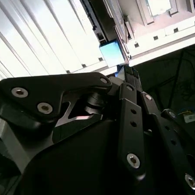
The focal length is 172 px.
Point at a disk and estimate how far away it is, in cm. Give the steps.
Position in the image: (112, 52)
Edges: (107, 43), (116, 65)
Apparent size = √((116 − 107)² + (65 − 43)²) = 24 px
Physical size ≈ 2.7 cm
Depth = focal length × physical size / apparent size = 172 × 2.7 / 24 = 19.4 cm
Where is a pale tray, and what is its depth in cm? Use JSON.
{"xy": [180, 15], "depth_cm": 30.4}
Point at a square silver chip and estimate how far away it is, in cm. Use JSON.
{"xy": [158, 1], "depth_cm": 28.3}
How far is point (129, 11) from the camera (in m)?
0.302
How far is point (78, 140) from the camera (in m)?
0.072
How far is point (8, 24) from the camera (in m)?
0.323
